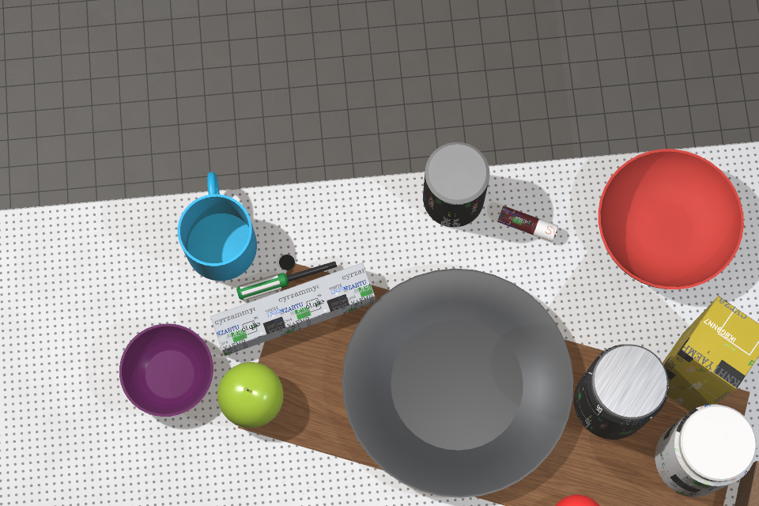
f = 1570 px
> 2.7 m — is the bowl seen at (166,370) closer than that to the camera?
yep
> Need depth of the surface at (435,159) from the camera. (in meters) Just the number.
1.79
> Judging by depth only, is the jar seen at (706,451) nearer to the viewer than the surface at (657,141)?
yep
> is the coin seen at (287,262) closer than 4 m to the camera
yep
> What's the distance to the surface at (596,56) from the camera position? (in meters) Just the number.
2.81
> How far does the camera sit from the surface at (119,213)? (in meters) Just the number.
1.89
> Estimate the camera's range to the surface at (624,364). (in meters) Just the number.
1.69
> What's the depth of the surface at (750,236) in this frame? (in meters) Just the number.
1.88
